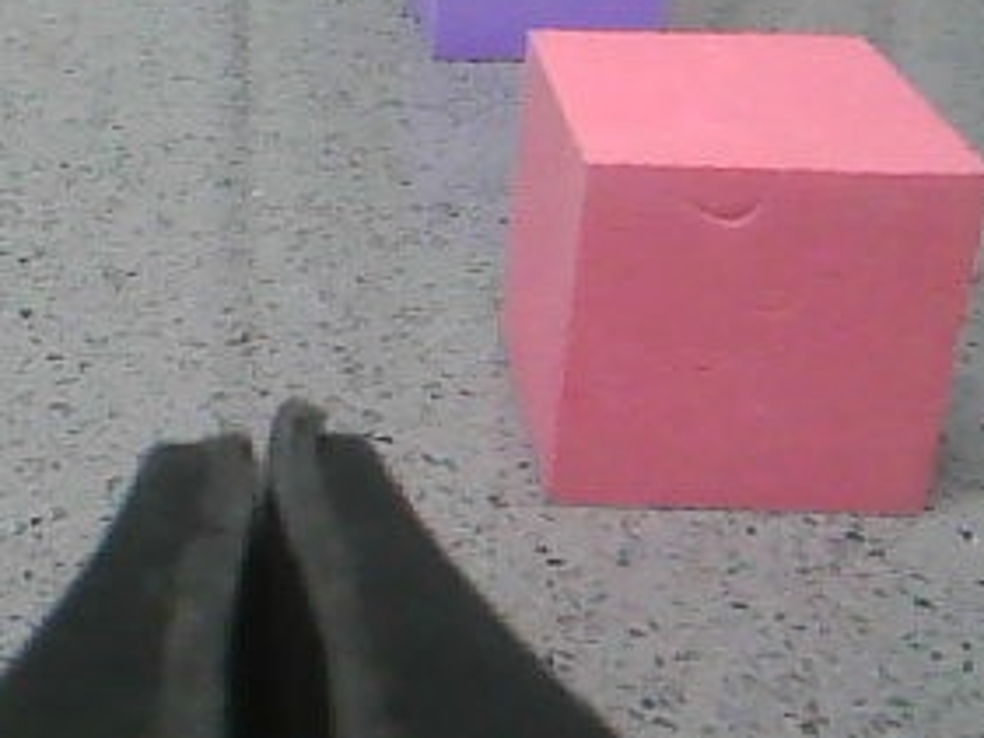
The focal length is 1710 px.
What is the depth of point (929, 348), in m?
0.260
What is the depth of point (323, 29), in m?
0.484
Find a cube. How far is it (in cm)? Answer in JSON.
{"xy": [747, 215], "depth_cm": 25.2}
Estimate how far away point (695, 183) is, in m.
0.250
